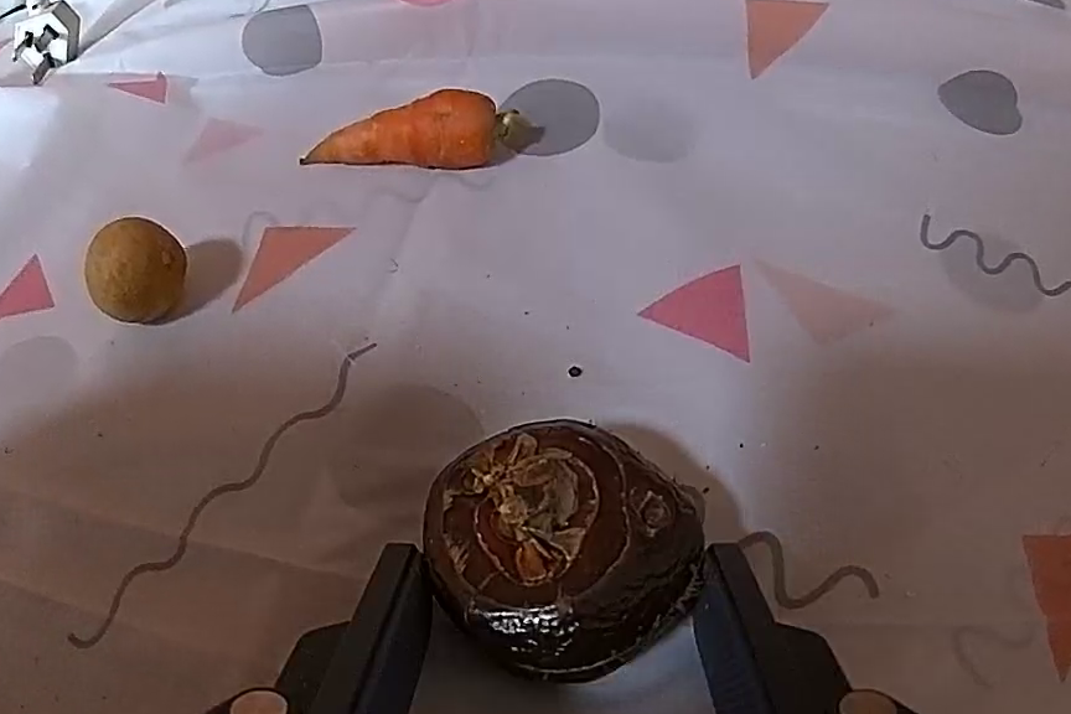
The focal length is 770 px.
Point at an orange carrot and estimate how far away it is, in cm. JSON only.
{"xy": [455, 124], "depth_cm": 19.1}
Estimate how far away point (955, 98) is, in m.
0.207
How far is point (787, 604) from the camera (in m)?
0.119
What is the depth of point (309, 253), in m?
0.181
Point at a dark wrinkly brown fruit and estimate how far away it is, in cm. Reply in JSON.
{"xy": [565, 549], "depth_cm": 10.7}
